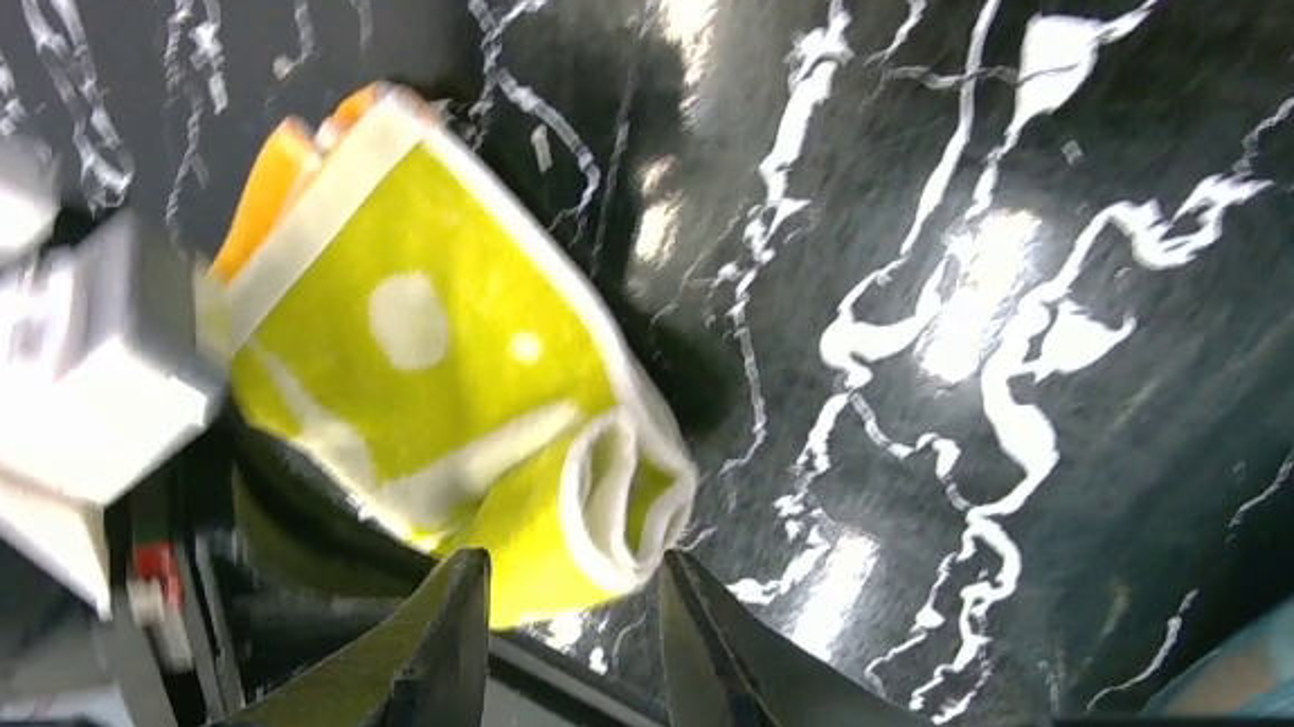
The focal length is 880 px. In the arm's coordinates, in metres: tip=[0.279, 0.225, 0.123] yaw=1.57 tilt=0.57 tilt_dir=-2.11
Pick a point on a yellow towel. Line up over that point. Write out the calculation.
Yellow towel: pixel (439, 386)
Going straight down, the gripper lands at: (782, 311)
Error right in the image ≈ -0.108 m
Error up in the image ≈ -0.045 m
Image right, in the arm's axes = (cos(yaw), sin(yaw)) = (cos(1.57), sin(1.57)) = (0.001, 1.000)
Image up, in the arm's axes = (-sin(yaw), cos(yaw)) = (-1.000, 0.001)
Move = error right × image right + error up × image up = -0.108 × (0.001, 1.000) + (-0.045) × (-1.000, 0.001) = (0.045, -0.108) m
New position = tip + move = (0.279, 0.225) + (0.045, -0.108) = (0.324, 0.117) m
Length of the move = √(0.045² + (-0.108)²) = 0.117 m
Already lined up (within 0.02 m)? 0.117 ≥ 0.02, so no
